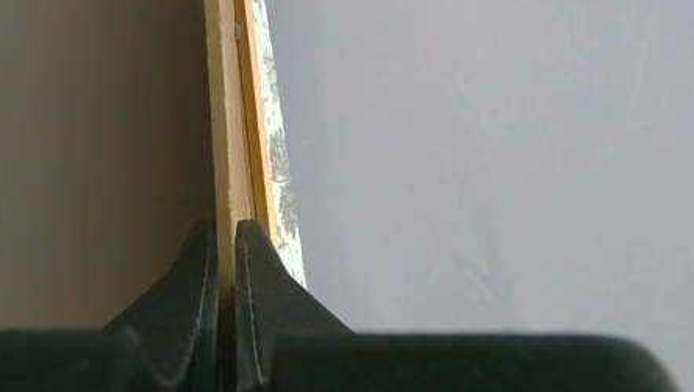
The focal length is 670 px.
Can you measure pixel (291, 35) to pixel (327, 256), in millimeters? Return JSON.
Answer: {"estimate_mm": 210}
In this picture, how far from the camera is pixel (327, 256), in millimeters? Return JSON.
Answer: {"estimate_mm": 646}
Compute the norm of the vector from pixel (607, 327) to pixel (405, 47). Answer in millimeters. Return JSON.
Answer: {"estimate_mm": 296}
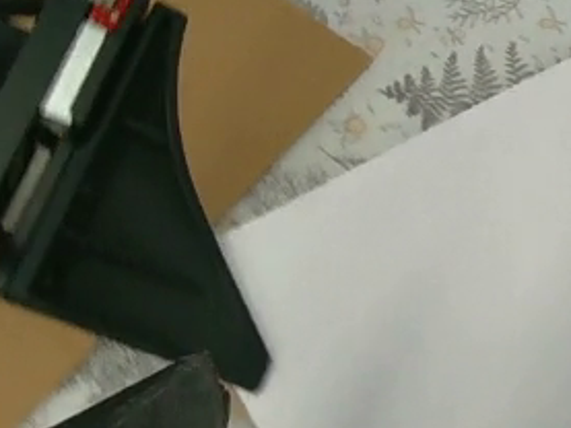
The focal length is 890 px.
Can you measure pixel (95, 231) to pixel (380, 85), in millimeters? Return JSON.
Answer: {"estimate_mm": 287}
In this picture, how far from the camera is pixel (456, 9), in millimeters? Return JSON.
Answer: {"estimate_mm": 555}
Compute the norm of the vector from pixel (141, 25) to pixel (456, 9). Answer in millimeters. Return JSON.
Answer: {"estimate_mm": 319}
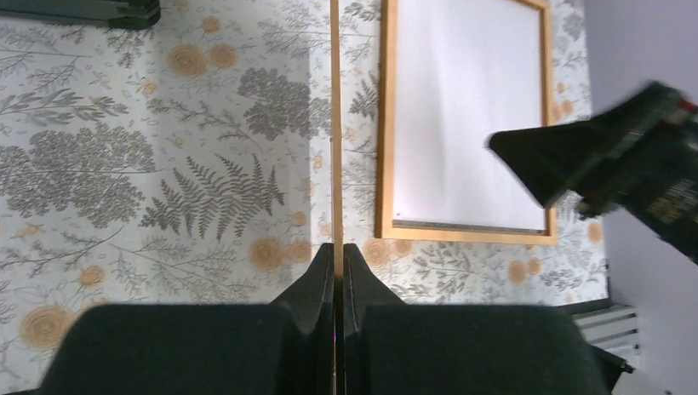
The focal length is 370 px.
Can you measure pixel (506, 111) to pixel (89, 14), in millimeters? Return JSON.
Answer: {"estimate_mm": 581}
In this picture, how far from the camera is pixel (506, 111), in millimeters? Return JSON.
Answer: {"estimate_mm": 614}
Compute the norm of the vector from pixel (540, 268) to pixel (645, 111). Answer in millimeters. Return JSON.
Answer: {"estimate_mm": 455}
